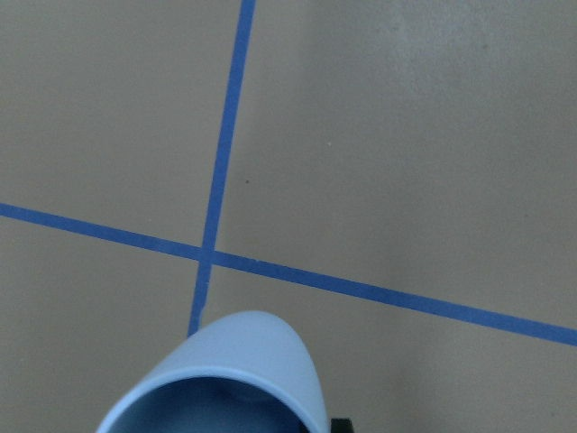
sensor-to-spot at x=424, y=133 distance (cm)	29.7
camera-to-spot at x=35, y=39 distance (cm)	36.7
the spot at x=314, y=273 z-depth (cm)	31.6
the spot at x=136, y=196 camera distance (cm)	34.8
